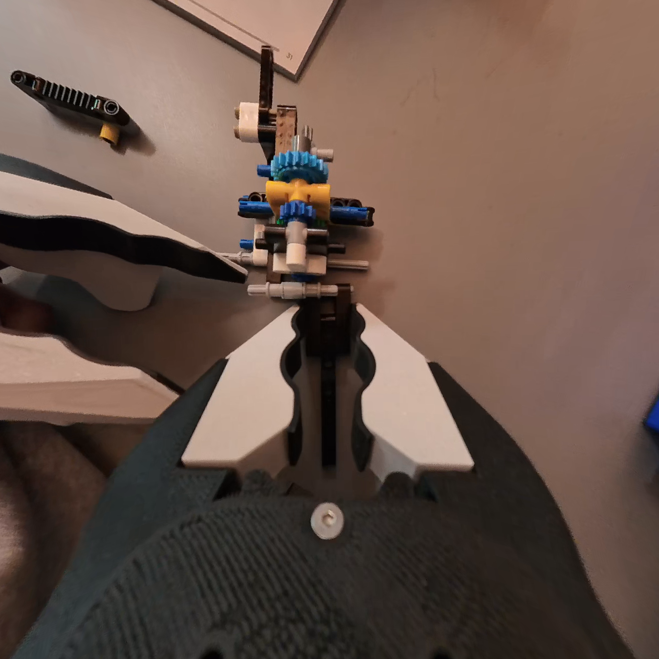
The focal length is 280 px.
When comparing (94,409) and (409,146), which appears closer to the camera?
(94,409)

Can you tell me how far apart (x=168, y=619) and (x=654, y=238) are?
0.26m

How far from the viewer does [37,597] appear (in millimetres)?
135

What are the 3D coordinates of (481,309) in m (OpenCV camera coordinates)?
(0.088, -0.012, 0.160)

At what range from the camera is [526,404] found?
6.35 inches

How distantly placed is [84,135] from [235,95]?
0.286ft

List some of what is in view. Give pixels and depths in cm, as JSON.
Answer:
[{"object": "open instruction booklet", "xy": [271, 25], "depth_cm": 15.0}, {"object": "yellow pin", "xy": [109, 134], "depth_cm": 14.8}]

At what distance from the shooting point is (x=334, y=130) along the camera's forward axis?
15.6cm

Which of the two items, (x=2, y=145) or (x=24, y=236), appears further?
(x=2, y=145)

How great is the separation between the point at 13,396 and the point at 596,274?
257 mm

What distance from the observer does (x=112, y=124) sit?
0.15m

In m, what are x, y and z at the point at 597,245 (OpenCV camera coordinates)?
(0.153, -0.048, 0.158)

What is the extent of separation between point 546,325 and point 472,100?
0.13 metres

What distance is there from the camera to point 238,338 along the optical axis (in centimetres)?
16.0

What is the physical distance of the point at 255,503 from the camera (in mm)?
52

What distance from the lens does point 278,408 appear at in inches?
3.01

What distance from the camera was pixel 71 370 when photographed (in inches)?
3.20

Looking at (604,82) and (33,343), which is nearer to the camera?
(33,343)
